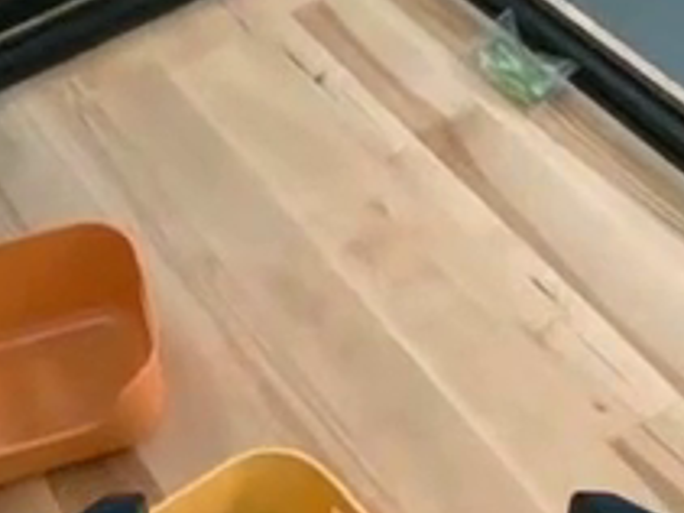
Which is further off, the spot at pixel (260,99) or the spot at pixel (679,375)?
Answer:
spot at pixel (260,99)
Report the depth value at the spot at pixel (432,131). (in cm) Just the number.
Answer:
62
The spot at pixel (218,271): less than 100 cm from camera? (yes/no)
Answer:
Yes
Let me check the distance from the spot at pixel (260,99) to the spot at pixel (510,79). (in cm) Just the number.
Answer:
15
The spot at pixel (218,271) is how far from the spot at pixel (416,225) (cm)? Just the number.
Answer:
11
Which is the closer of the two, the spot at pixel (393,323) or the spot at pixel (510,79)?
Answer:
spot at pixel (393,323)
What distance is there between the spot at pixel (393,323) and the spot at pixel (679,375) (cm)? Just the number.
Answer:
14
